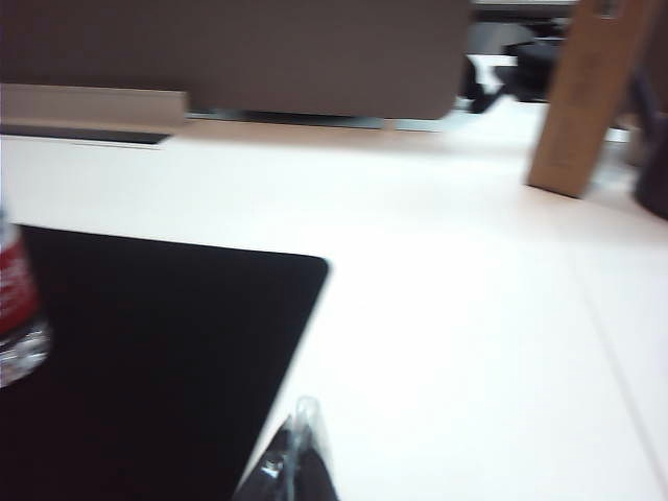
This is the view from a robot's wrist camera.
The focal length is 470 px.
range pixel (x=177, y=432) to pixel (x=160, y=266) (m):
0.18
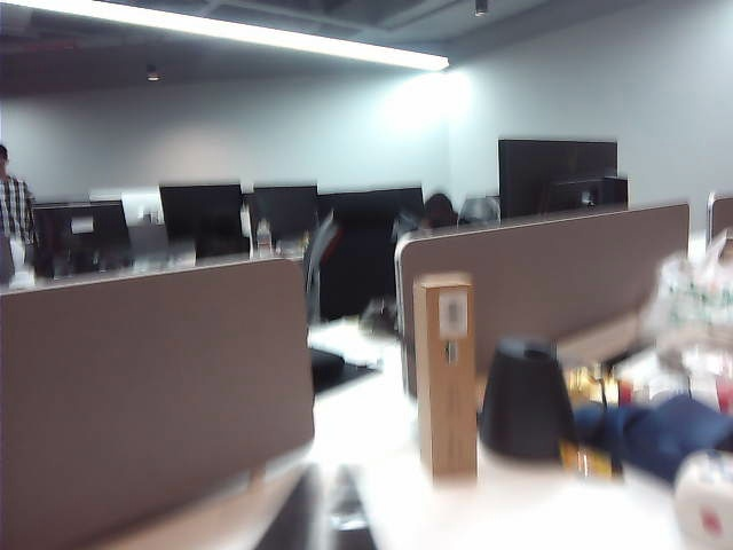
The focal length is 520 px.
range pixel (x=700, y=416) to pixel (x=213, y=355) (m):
0.63
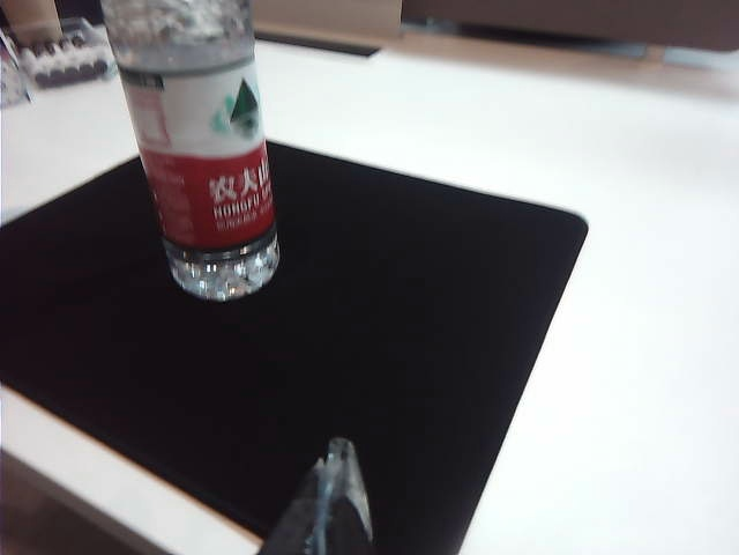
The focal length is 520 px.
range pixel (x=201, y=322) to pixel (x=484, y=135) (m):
0.31
